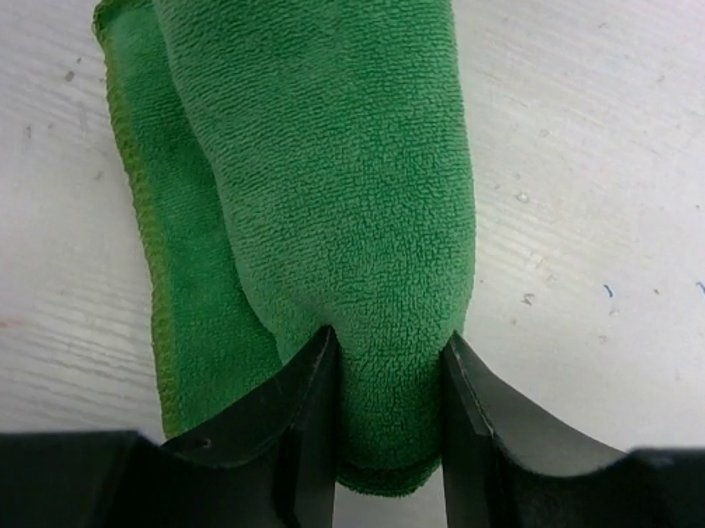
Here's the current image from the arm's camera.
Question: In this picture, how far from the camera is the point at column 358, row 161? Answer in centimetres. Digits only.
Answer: 12.2

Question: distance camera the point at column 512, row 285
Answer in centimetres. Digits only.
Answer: 19.0

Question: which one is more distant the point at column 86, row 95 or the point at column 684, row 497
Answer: point at column 86, row 95

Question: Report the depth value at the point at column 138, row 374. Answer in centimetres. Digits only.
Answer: 17.6

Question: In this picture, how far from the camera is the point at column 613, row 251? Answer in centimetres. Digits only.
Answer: 19.4

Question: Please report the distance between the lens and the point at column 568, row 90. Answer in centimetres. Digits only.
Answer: 19.5

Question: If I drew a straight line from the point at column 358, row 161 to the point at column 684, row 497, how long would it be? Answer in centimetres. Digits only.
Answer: 10.1

